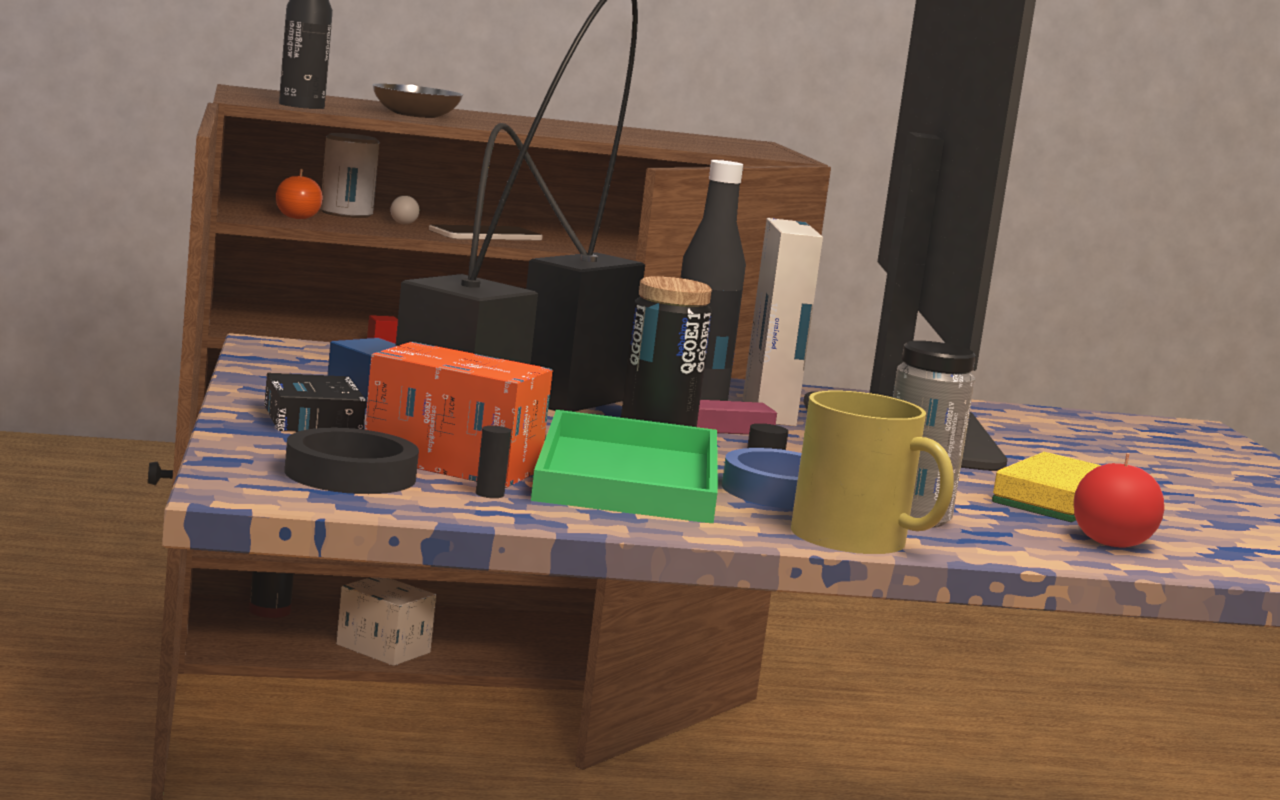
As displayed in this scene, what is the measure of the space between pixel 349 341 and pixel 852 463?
1.696ft

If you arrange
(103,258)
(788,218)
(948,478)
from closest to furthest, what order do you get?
(948,478)
(788,218)
(103,258)

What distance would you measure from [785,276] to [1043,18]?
237.7 cm

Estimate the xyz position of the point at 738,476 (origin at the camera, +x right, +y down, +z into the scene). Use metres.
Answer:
(0.078, 0.061, 1.540)

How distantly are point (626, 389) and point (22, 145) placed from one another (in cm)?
230.4

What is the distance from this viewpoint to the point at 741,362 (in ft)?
8.517

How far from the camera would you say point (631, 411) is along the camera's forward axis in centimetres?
169.0

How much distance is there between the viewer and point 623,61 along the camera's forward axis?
3817 mm

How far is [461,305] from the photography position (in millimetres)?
1595

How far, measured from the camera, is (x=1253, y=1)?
4.034 metres

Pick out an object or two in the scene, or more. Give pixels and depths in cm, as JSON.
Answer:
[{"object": "jar", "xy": [667, 351], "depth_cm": 166.7}, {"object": "cylinder", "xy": [493, 461], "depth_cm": 144.9}]

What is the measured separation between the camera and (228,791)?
233.4 centimetres

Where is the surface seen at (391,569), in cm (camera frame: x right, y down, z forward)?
(-34.5, 23.5, 269.6)

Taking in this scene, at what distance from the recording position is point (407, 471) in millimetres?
1448

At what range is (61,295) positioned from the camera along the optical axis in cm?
372.0

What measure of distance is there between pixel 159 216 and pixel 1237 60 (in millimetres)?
2222

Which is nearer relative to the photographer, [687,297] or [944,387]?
[944,387]

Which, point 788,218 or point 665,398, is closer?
point 665,398
